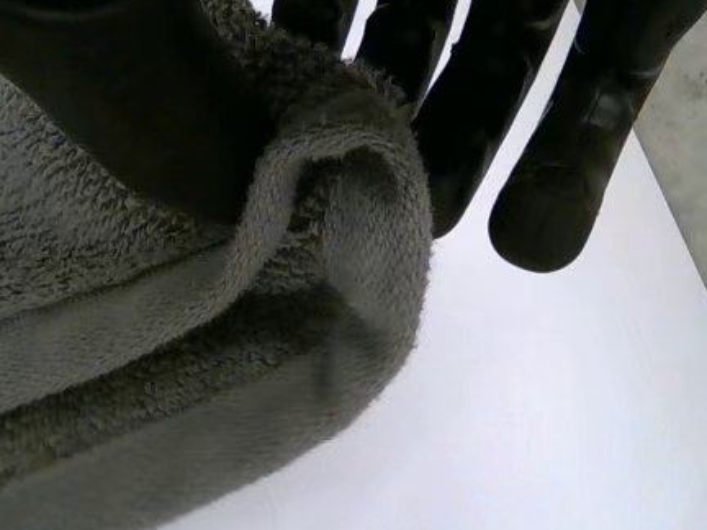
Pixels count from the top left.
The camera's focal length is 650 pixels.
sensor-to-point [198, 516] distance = 23.7 cm.
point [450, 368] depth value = 35.2 cm.
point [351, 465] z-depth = 28.9 cm.
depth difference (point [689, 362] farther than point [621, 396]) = 9.8 cm.
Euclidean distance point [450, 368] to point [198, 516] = 16.4 cm.
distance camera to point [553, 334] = 42.9 cm.
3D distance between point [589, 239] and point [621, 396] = 12.6 cm.
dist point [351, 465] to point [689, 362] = 39.2 cm.
